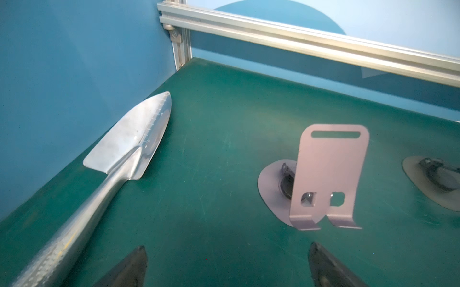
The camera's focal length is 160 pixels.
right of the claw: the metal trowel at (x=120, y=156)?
no
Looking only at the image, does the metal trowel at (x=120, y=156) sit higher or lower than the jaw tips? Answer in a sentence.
In the image, the metal trowel at (x=120, y=156) appears higher than the jaw tips.
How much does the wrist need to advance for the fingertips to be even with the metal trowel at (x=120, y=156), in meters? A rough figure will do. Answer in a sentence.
Along where the gripper points, the separation between its tips and the metal trowel at (x=120, y=156) is 0.11 m.
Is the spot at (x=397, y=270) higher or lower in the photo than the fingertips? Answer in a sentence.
The spot at (x=397, y=270) is lower in the photo.
